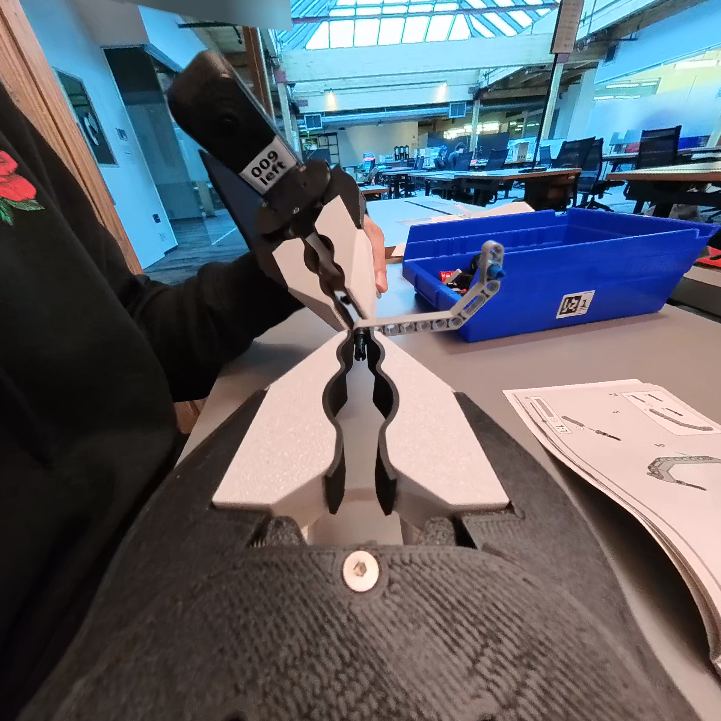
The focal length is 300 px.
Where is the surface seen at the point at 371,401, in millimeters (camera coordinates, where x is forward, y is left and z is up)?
(280, -10, -38)

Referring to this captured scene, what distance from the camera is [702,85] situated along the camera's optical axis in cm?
436.7

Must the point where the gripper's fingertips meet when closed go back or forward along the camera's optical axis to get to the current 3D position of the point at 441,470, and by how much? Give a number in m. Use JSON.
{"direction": "back", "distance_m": 0.082}

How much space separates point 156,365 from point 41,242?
113 millimetres

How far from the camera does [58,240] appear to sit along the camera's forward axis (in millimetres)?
211

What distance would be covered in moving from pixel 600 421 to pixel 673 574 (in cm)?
10.9

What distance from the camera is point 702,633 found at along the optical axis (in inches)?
5.22

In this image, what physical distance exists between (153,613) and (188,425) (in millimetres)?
965

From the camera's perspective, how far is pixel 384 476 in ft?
0.24

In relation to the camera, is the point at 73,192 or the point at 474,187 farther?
the point at 474,187

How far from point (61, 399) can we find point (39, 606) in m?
0.11

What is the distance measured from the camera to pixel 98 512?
0.18 m

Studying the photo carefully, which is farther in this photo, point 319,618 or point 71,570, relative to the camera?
point 71,570

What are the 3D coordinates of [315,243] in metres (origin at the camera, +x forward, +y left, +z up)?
(0.238, 0.036, 0.092)

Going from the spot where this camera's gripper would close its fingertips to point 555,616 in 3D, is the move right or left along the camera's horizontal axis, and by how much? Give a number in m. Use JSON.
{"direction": "right", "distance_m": 0.029}

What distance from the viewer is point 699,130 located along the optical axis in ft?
14.40

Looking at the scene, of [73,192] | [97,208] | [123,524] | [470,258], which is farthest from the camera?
[97,208]

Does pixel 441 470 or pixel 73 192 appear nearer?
pixel 441 470

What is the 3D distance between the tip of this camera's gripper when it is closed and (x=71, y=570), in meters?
0.19

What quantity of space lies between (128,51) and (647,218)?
19.564 feet

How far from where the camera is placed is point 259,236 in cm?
24.0

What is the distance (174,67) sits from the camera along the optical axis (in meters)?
4.24

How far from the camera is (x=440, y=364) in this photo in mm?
324

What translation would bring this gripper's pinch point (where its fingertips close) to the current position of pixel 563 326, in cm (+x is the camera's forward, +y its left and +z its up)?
(21.8, -24.8, 2.7)

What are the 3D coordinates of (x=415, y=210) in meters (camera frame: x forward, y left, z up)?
(1.237, -0.225, 0.614)

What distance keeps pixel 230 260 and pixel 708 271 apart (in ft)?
14.26

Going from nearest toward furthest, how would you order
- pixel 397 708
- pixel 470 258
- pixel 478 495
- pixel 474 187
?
pixel 397 708 → pixel 478 495 → pixel 470 258 → pixel 474 187
